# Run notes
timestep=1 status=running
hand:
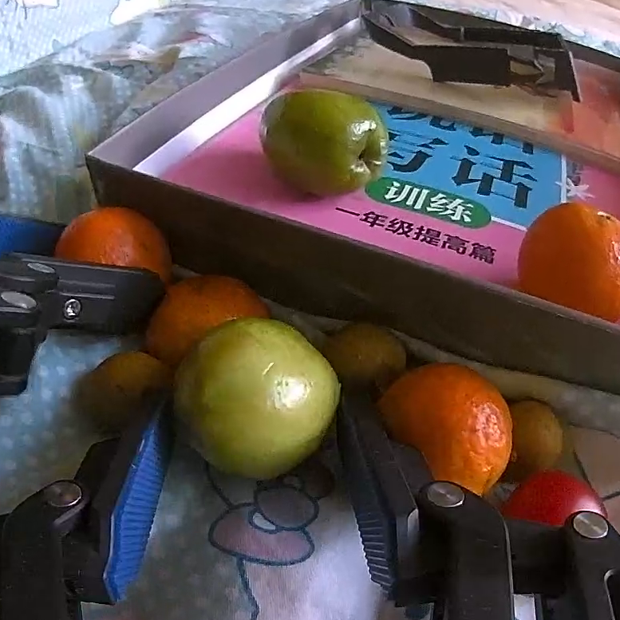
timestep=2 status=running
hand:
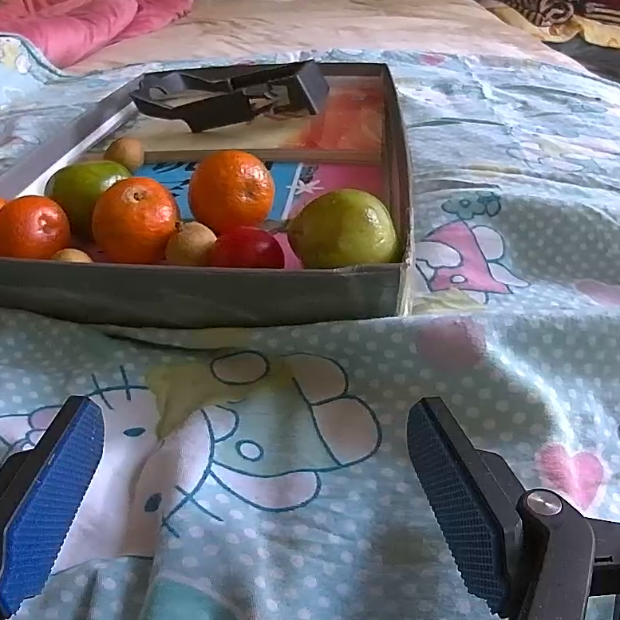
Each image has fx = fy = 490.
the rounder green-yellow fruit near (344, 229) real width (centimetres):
4
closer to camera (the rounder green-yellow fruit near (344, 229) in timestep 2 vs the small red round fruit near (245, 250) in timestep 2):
rounder green-yellow fruit
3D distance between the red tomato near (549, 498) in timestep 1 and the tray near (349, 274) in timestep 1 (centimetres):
8
